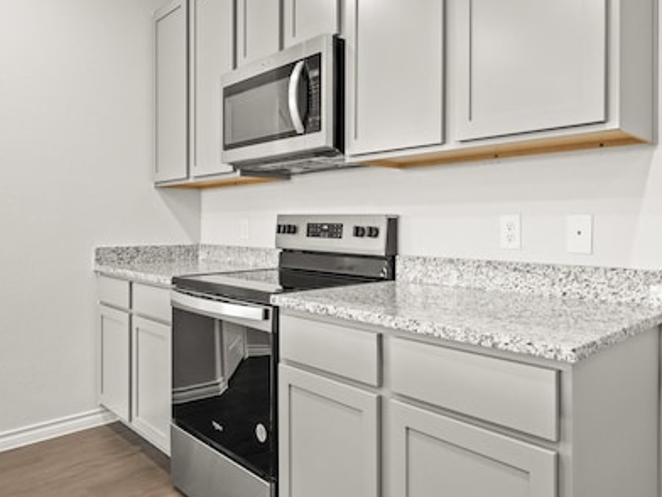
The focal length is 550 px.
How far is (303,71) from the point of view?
2109mm

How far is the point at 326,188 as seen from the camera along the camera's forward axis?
2.57 metres

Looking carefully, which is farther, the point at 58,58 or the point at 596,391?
the point at 58,58

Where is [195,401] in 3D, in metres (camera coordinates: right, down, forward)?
(-0.54, 0.61, 2.26)

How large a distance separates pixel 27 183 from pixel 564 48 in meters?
2.69

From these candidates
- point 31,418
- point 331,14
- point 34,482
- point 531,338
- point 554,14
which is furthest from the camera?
point 31,418

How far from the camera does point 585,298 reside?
160 cm

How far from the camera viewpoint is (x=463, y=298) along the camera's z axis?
1690mm

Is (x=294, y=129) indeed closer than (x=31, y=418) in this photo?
Yes

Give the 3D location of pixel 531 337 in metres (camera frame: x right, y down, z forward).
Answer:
(0.42, 0.18, 1.12)

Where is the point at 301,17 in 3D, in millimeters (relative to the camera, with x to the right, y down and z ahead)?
(-115, -928, 2209)

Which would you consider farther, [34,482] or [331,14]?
[34,482]

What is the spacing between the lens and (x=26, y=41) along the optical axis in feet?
9.58

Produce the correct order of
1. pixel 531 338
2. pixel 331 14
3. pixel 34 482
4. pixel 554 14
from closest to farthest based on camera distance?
pixel 531 338, pixel 554 14, pixel 331 14, pixel 34 482

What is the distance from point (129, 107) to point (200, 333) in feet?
5.64

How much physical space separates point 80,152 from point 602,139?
2698 millimetres

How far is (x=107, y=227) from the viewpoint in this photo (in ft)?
10.6

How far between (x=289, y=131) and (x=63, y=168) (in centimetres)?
153

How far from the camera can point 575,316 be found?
135 cm

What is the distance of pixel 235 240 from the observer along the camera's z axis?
326 cm

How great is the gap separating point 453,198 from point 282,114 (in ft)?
2.55

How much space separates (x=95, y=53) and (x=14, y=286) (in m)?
1.33

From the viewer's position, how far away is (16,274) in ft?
9.64
